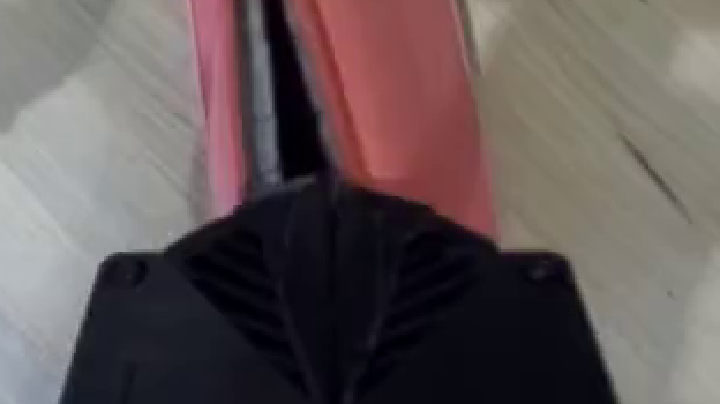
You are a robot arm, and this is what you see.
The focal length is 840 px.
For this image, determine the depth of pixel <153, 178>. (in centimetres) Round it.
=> About 32 centimetres from the camera.
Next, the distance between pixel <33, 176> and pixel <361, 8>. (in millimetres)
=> That's roughly 168 millimetres.
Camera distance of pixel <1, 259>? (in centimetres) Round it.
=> About 33 centimetres.
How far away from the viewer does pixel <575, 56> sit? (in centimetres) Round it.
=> Somewhere near 28 centimetres.
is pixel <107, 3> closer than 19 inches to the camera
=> yes
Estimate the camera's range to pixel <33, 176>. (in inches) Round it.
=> The camera is 13 inches from pixel <33, 176>.
